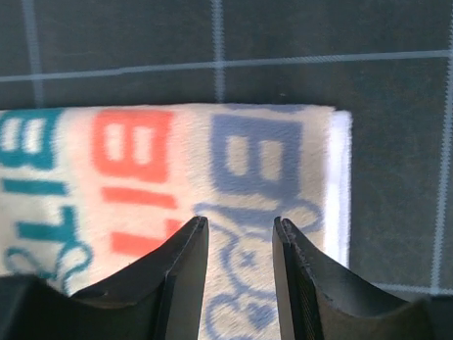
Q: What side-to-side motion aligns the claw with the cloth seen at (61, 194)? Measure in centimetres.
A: 9 left
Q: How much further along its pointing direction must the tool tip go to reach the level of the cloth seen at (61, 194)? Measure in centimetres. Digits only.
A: 4
